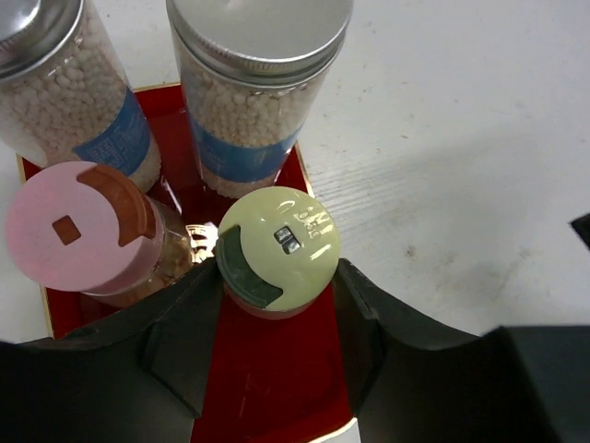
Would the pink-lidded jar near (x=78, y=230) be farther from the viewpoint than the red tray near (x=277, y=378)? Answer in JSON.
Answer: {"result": false}
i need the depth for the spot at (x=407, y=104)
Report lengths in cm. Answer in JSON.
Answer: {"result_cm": 28.8}
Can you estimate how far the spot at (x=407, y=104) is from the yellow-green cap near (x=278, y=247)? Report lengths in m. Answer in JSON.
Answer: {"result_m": 0.213}
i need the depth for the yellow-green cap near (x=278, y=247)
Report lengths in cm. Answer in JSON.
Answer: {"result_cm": 13.2}
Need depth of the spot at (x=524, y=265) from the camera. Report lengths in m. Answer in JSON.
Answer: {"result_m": 0.279}
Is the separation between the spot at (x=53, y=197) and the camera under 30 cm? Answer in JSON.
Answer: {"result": true}
